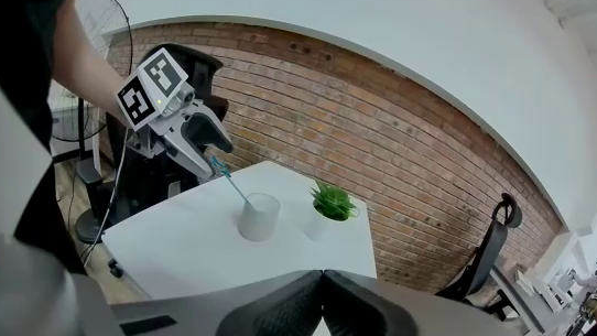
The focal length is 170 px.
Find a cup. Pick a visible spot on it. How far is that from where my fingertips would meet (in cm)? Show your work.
Where the fingertips would meet: pixel (312, 270), depth: about 10.7 cm
Cup: pixel (257, 223), depth: about 36.1 cm
Forward = object depth - fingertip depth = 36.1 - 10.7 = 25.4 cm
Right of the fingertips: about -14.2 cm
Down from the fingertips: about 1.8 cm
Total distance = sqrt(forward^2 + right^2 + down^2) = sqrt(25.4^2 + (-14.2)^2 + 1.8^2) = 29.2 cm
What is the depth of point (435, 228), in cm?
100.0
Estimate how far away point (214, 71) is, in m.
0.518
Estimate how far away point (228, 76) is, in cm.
77.8
